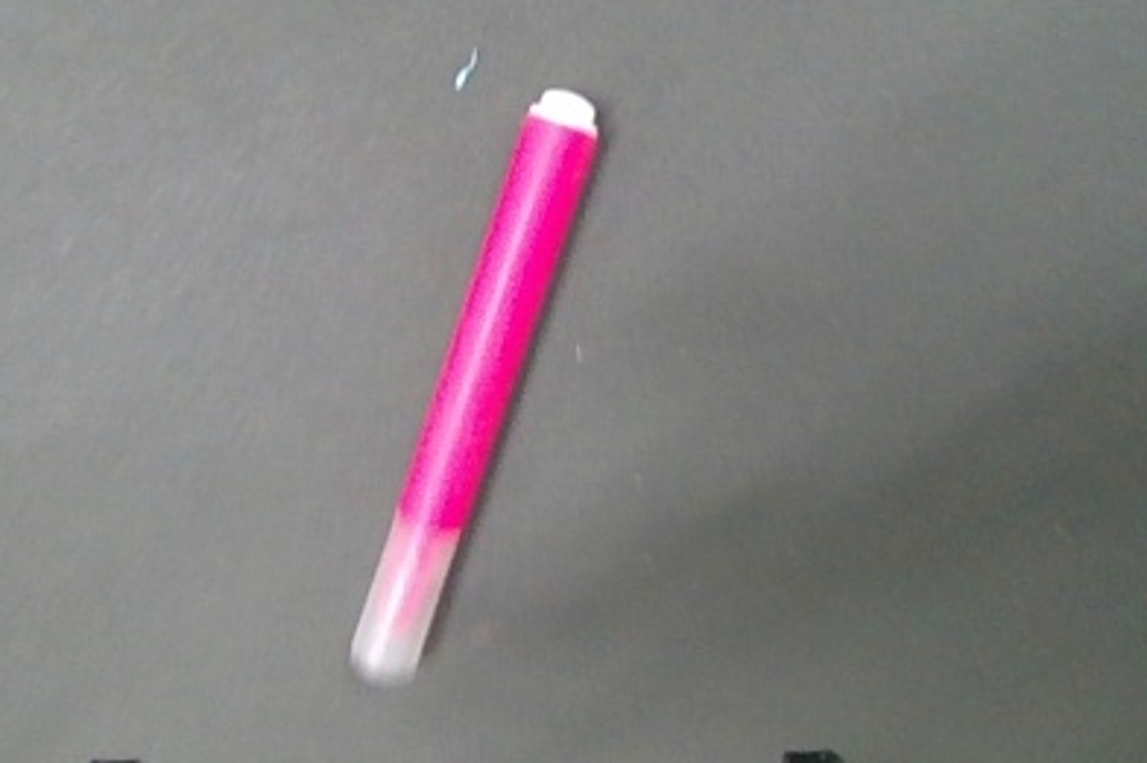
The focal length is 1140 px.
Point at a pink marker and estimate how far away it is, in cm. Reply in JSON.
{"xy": [548, 173], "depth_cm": 23.9}
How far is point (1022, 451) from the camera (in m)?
0.255
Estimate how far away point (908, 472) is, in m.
0.257
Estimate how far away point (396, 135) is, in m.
0.246
